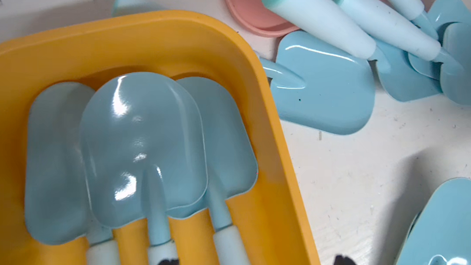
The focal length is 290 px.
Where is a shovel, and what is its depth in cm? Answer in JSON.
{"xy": [141, 133], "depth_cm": 17.2}
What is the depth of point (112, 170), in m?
0.170
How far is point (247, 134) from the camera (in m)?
0.203
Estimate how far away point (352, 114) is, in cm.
23.4
